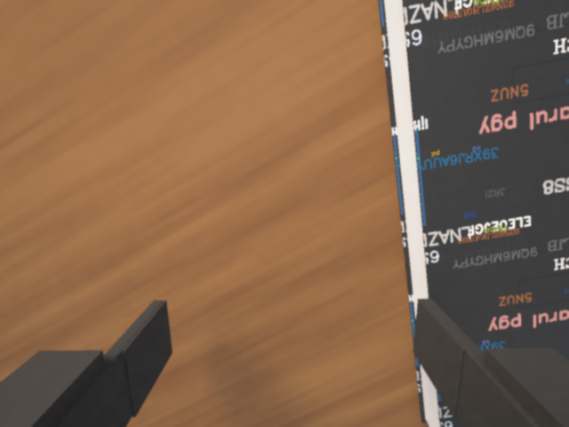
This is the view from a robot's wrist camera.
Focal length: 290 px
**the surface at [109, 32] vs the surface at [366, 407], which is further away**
surface at [366, 407]

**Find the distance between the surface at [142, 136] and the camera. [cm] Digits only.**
9.7

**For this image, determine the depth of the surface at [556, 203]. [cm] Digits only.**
8.3

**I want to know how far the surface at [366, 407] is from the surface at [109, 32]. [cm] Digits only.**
16.5

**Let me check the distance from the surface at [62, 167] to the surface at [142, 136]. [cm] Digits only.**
3.1

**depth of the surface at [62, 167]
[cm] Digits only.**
10.0

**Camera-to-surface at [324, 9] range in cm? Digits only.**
9.0

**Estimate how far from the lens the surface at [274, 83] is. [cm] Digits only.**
9.4

